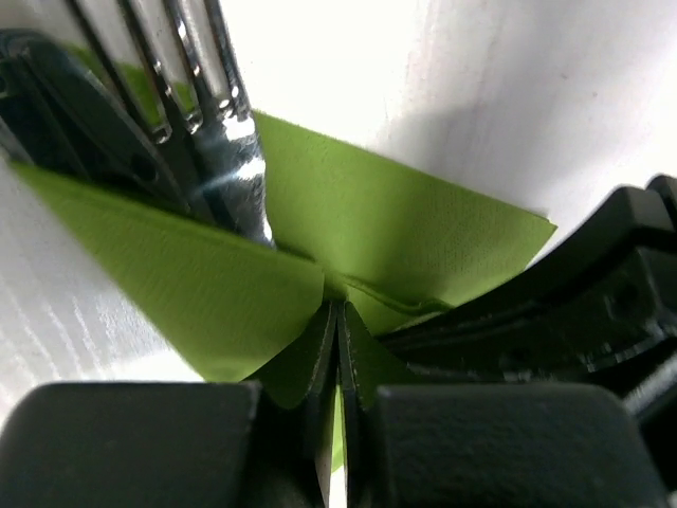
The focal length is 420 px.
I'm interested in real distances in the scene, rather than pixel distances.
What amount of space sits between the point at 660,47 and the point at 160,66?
0.592ft

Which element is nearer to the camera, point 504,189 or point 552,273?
point 552,273

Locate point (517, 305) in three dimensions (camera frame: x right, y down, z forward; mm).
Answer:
(58, 14, 125)

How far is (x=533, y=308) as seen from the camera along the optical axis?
121mm

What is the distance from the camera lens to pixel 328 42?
9.7cm

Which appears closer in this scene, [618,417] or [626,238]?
[618,417]

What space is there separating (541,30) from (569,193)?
3.67 inches

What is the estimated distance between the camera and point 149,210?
0.097 meters

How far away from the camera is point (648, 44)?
5.94 inches

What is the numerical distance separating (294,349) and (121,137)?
5.9 centimetres

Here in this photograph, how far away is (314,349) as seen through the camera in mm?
97

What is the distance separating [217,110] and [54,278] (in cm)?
5.6

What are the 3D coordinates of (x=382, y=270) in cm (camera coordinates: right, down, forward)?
(2.0, 0.4, 15.3)

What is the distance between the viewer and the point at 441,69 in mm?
116

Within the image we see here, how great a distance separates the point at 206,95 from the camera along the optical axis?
90 millimetres

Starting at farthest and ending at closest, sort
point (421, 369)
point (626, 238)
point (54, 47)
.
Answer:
point (421, 369) → point (626, 238) → point (54, 47)

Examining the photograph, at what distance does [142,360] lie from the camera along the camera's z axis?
0.129 m

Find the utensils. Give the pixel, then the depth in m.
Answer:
[206, 95], 0.090 m
